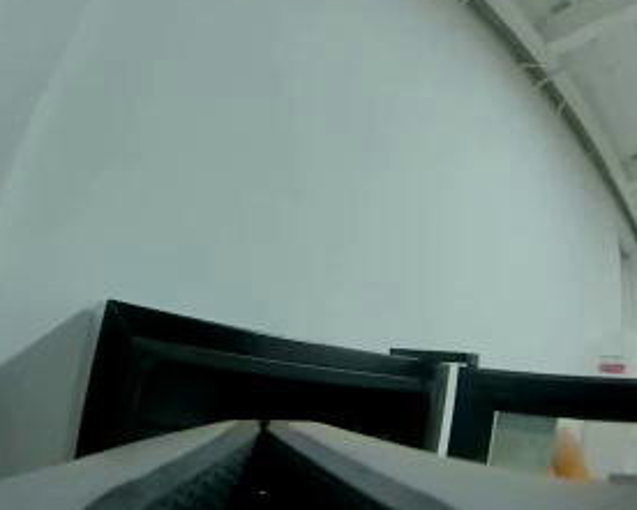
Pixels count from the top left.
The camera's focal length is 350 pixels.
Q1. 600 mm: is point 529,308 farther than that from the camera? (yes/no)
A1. yes

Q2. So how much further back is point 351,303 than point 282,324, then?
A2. 116 mm.

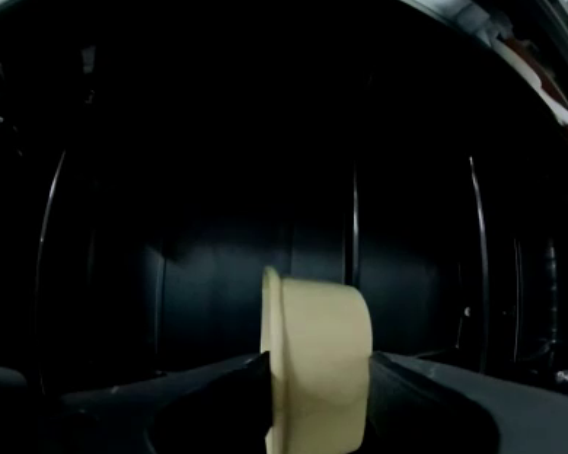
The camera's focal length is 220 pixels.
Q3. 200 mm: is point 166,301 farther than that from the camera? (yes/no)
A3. yes

